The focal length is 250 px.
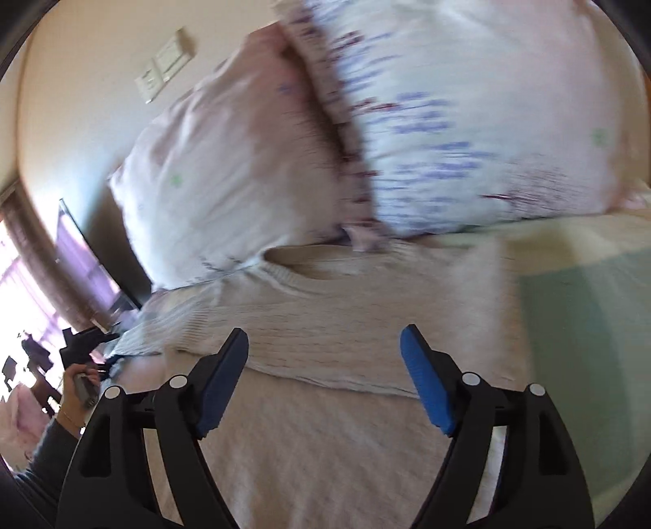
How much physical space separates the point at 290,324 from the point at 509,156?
11.88 inches

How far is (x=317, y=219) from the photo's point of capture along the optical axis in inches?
12.15

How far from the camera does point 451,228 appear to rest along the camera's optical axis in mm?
264

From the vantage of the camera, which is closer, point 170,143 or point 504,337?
point 504,337

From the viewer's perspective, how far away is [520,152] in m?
0.167

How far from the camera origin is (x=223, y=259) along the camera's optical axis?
0.383m

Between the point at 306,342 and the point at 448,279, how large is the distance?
16.1 cm

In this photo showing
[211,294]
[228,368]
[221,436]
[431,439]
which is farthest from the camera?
[211,294]

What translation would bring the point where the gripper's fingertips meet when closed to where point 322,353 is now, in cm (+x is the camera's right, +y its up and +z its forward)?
(0.0, -4.9, 10.6)

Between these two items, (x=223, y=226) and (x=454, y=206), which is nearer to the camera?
(x=454, y=206)

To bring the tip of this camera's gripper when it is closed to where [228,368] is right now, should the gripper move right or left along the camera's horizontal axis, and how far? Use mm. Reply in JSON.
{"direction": "left", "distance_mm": 37}

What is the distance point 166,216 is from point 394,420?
426 mm

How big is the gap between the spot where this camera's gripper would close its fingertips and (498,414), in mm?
94

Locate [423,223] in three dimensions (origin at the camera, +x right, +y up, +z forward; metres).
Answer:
(0.121, 0.051, 0.277)

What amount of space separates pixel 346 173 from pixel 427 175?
0.110m

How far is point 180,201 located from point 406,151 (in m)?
0.320

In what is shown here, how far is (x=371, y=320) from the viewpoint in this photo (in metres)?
0.241

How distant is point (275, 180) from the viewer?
29.0cm

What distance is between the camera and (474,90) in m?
0.158

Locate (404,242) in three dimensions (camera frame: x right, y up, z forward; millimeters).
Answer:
(102, 29, 295)

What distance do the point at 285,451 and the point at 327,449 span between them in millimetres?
39

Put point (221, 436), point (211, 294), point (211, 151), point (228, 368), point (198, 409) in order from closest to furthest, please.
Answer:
point (198, 409)
point (228, 368)
point (221, 436)
point (211, 151)
point (211, 294)

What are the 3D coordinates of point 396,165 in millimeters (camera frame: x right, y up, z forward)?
(84, 113, 256)

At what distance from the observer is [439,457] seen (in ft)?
0.397

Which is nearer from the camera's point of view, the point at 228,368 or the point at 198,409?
the point at 198,409

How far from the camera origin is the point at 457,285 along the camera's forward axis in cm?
21.9

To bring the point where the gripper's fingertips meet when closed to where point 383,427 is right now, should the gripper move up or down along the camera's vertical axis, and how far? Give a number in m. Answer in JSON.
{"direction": "down", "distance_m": 0.087}
